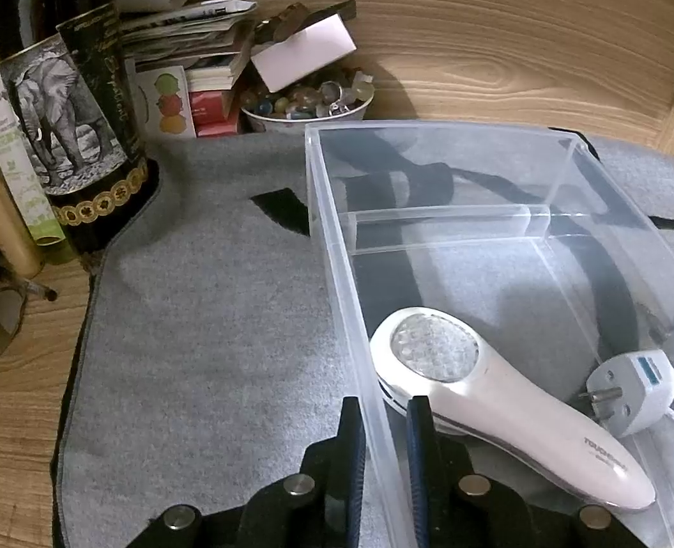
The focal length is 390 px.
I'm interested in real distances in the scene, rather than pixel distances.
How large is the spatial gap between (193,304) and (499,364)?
0.523 feet

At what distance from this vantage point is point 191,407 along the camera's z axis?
0.17m

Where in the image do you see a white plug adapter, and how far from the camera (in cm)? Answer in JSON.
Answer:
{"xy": [639, 393], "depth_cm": 12.7}

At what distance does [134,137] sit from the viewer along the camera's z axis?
19.8cm

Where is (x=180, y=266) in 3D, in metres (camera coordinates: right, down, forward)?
(-0.094, -0.006, 0.222)

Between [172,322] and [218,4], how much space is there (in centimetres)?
20.1

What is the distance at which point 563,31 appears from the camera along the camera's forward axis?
12.01 inches

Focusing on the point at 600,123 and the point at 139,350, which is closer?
the point at 139,350

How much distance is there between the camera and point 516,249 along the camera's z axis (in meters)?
0.24

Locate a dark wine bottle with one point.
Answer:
(68, 89)

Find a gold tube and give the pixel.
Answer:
(4, 217)

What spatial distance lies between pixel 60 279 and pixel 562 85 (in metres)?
0.51

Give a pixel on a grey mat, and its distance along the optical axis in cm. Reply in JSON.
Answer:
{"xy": [208, 320], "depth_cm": 20.1}

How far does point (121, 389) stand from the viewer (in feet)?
0.57

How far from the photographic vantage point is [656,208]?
0.29 metres

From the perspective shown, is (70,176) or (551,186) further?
(551,186)

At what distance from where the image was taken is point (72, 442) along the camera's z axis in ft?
0.50

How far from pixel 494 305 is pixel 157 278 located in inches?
7.71

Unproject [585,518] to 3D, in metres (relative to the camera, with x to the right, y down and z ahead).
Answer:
(0.047, 0.046, 0.053)

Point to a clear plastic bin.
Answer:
[547, 217]

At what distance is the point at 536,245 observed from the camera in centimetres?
23.9

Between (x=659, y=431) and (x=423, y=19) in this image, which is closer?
(x=659, y=431)
